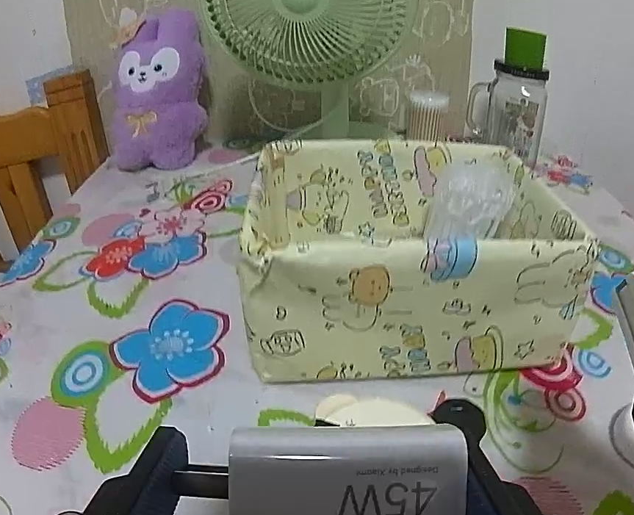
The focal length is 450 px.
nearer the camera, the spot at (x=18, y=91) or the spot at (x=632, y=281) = spot at (x=632, y=281)
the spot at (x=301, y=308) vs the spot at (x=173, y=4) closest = spot at (x=301, y=308)
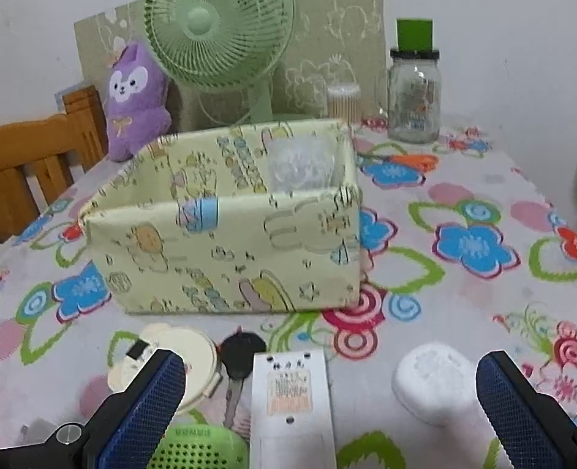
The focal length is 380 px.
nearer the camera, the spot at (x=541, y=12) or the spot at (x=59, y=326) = spot at (x=59, y=326)
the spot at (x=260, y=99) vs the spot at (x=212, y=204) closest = spot at (x=212, y=204)
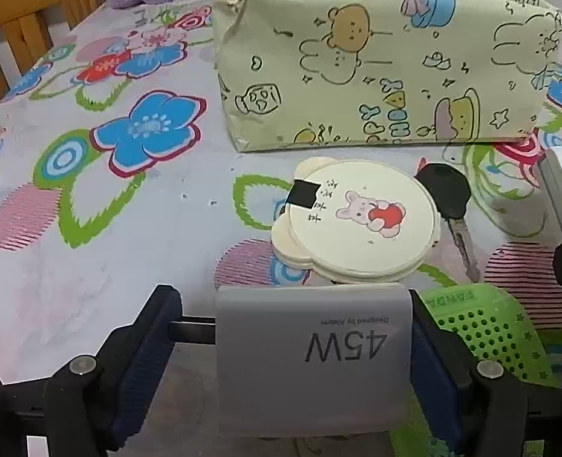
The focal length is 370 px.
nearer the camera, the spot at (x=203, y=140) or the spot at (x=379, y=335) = spot at (x=379, y=335)
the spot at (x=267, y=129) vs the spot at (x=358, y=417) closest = spot at (x=358, y=417)
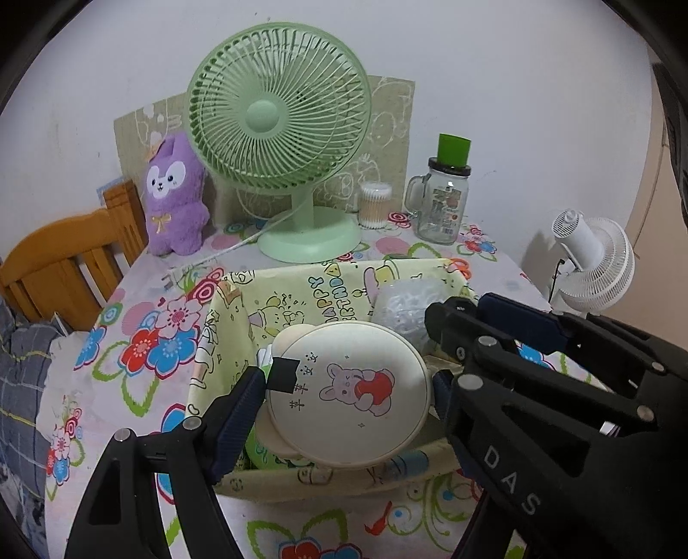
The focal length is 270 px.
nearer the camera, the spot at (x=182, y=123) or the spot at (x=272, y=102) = spot at (x=272, y=102)
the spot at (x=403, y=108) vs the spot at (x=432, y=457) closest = spot at (x=432, y=457)
